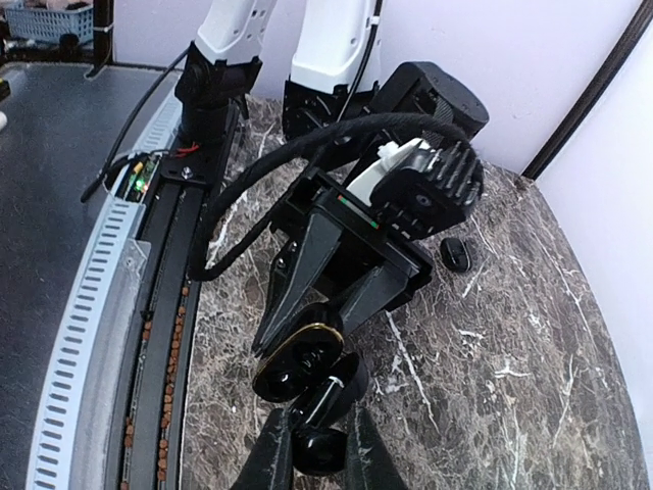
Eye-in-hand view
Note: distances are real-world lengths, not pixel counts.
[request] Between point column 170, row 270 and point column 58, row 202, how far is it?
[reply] 16.8 cm
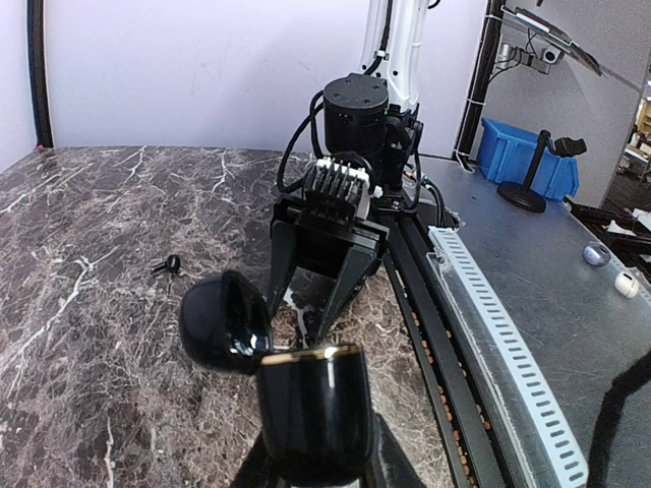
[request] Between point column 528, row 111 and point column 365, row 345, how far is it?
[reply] 98.3 cm
